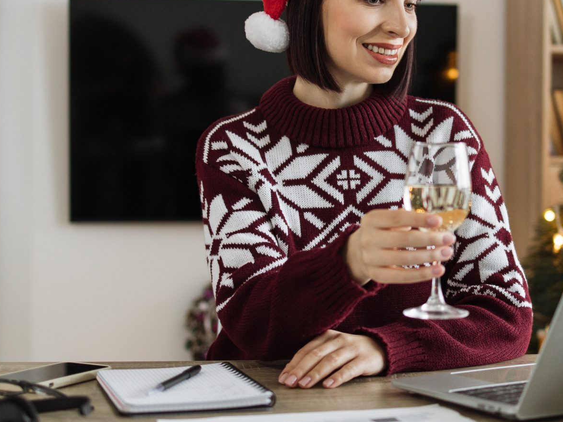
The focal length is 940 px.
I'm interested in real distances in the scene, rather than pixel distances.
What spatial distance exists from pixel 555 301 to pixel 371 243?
1527 millimetres

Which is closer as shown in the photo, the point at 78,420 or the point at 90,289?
the point at 78,420

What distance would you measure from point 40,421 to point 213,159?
59cm

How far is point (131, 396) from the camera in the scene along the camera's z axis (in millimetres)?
961

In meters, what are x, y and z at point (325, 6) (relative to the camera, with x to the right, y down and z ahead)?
(0.07, -0.31, 1.42)

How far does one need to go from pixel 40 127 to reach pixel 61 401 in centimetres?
219

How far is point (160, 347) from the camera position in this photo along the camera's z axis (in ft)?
9.97

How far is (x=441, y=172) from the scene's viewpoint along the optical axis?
36.1 inches

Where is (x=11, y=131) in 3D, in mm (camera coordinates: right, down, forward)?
(-839, -249, 2990)

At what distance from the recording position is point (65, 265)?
301cm

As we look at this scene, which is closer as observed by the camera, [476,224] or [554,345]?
[554,345]

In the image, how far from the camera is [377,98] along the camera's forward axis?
148 centimetres

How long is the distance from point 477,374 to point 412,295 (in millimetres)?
305

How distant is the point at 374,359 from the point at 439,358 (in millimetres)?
103

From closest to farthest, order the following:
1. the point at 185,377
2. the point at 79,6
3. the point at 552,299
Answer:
the point at 185,377, the point at 552,299, the point at 79,6

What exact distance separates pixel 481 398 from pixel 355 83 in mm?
691

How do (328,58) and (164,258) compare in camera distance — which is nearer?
(328,58)

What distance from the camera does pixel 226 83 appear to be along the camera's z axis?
2.98 metres

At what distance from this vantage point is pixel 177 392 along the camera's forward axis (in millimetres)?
977

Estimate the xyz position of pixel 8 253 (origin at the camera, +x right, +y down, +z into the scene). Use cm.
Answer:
(-85, 13, 300)

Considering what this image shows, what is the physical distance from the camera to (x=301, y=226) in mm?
1412

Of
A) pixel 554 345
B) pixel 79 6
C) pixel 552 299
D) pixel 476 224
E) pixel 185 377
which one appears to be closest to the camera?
pixel 554 345

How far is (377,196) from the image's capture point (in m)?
1.43
